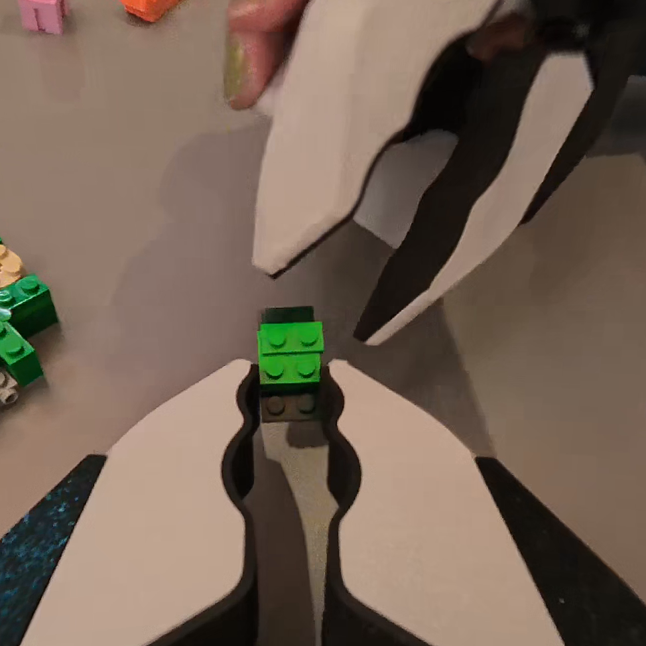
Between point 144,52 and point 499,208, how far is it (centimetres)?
20.4 cm
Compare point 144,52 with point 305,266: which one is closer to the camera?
point 305,266
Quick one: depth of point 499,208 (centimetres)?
15.1 cm
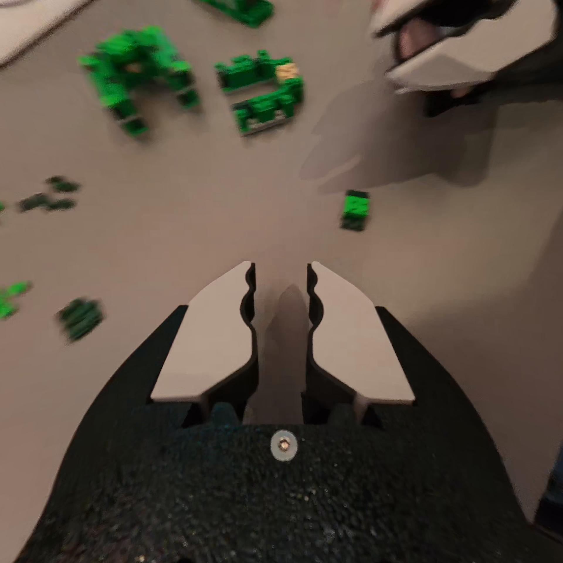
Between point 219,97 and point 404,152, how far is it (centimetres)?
17.0 cm
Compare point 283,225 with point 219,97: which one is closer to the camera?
point 283,225
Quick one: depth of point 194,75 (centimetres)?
22.2 cm
